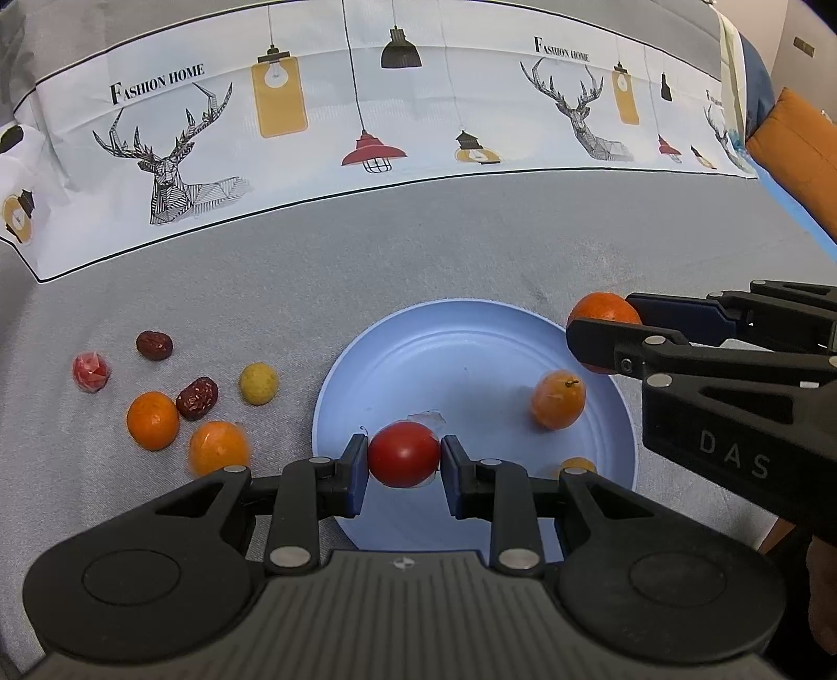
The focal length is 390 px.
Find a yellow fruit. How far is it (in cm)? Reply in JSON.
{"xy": [258, 384], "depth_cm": 23.6}
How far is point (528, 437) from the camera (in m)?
0.24
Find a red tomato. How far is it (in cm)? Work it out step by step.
Pixel: (403, 453)
Endpoints: (404, 421), (404, 488)
Span in pixels = 488 - 421 = 67 px
Real span ~ 2.6 cm
Distance = focal length * real span / span in pixels = 390 * 2.6 / 67 = 15.1 cm
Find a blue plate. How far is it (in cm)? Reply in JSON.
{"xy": [450, 346], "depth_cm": 27.5}
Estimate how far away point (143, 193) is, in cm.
36.3
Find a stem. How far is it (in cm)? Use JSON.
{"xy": [571, 383], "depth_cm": 21.8}
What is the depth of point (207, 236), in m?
0.34
